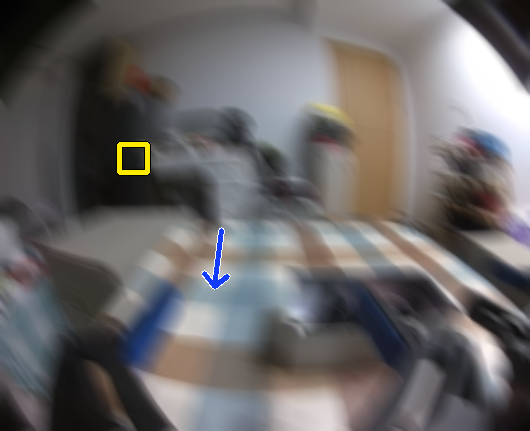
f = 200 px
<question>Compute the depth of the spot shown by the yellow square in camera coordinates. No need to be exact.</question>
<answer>The spot shown by the yellow square sits 150 centimeters from the camera.</answer>
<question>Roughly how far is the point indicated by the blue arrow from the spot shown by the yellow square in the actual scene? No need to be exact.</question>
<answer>Taking depth into account, the point indicated by the blue arrow and the spot shown by the yellow square are 179 centimeters apart.</answer>
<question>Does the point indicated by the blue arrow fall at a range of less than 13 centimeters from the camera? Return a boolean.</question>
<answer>False</answer>
